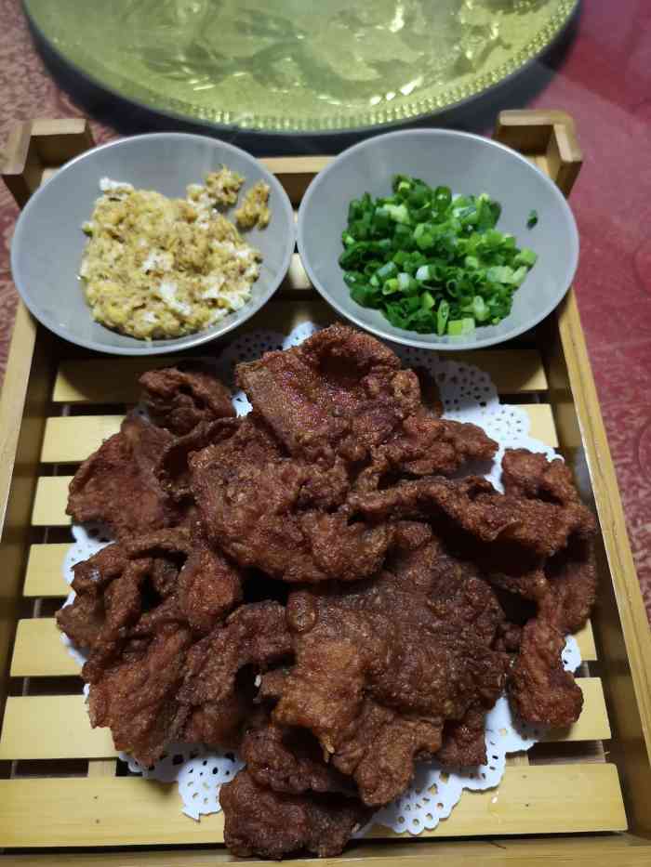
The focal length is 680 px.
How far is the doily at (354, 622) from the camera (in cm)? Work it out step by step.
Edge pixels: (58, 615), (581, 615)
Actual span: about 23.1 cm
Apparent span = 581 - 58 = 523 px
Depth = focal length * actual span / apparent span = 680 * 23.1 / 523 = 30.0 cm
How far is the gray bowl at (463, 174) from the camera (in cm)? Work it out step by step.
Edge pixels: (296, 240), (579, 240)
Actual span: about 13.8 cm
Apparent span = 579 - 296 = 283 px
Depth = focal length * actual span / apparent span = 680 * 13.8 / 283 = 33.2 cm
